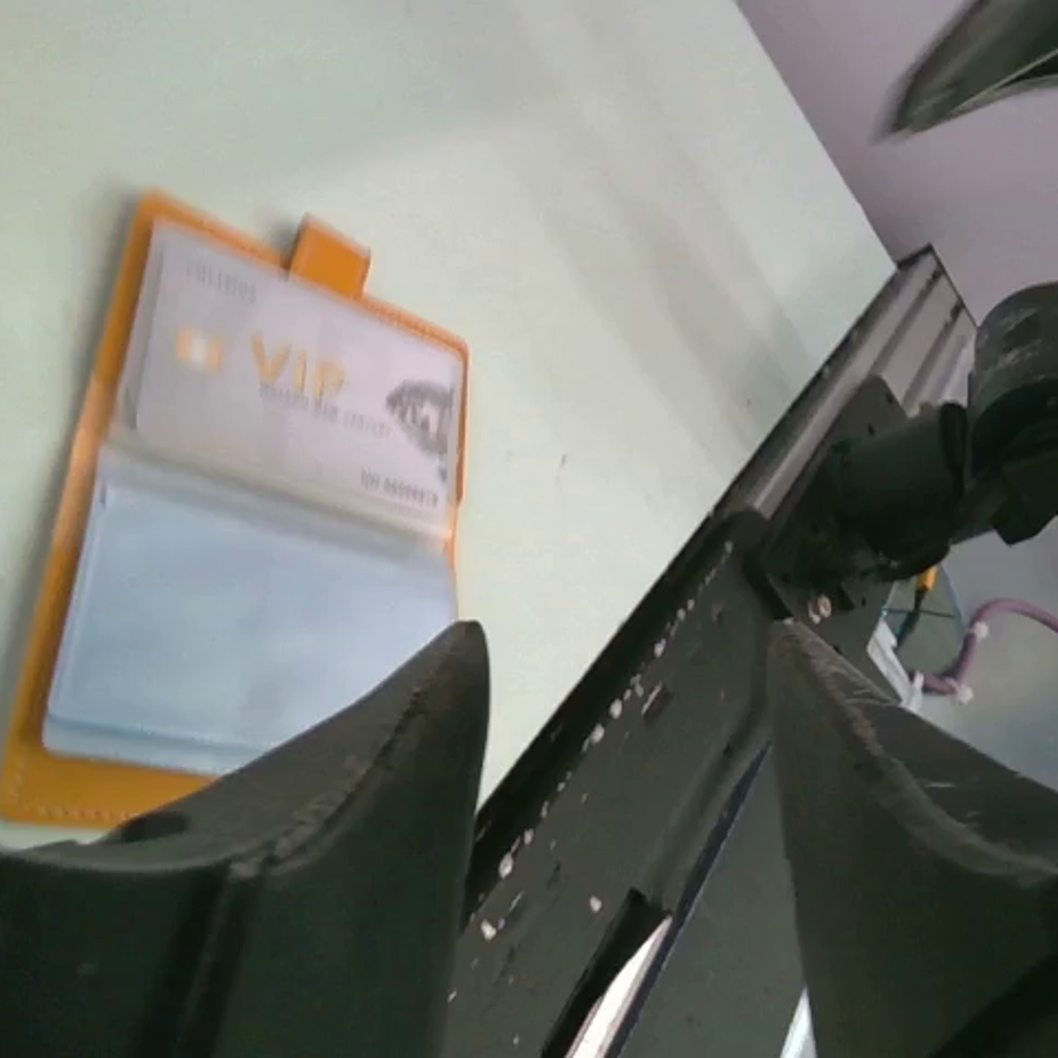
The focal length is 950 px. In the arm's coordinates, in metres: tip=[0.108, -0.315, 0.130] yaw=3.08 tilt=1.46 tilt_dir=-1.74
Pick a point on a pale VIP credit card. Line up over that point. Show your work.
Pale VIP credit card: pixel (292, 386)
Spot straight below the gripper: (289, 792)
Offset right in the picture ≈ -0.025 m
Offset up in the picture ≈ 0.099 m
Picture right, in the arm's axes = (cos(yaw), sin(yaw)) = (cos(3.08), sin(3.08)) = (-0.998, 0.062)
Picture up, in the arm's axes = (-sin(yaw), cos(yaw)) = (-0.062, -0.998)
Move = offset right × picture right + offset up × picture up = -0.025 × (-0.998, 0.062) + 0.099 × (-0.062, -0.998) = (0.019, -0.100) m
New position = tip + move = (0.108, -0.315) + (0.019, -0.100) = (0.127, -0.415) m
Length of the move = √(0.019² + (-0.100)²) = 0.102 m
Lined up before moving (within 0.02 m)? 0.102 ≥ 0.02, so no
